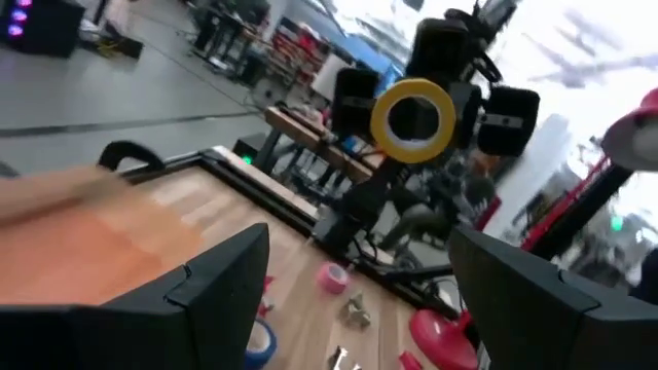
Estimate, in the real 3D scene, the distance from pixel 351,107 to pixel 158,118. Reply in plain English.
A string stretched from pixel 351,107 to pixel 158,118 would measure 130.7 inches.
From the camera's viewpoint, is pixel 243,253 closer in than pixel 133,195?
yes
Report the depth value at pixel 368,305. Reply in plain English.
The scene depth at pixel 368,305 is 26.3 inches.
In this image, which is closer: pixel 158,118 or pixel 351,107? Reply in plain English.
Between pixel 351,107 and pixel 158,118, the nearer to the camera turns out to be pixel 351,107.
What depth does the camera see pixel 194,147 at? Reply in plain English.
In this image, the depth of pixel 194,147 is roughly 121.1 inches.
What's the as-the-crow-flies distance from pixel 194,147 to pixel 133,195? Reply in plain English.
The distance from pixel 194,147 to pixel 133,195 is 110.7 inches.
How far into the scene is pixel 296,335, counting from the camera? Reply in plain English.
Pixel 296,335 is at a depth of 19.0 inches.
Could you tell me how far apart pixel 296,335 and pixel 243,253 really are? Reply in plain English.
The segment joining pixel 296,335 and pixel 243,253 has a length of 17.6 inches.
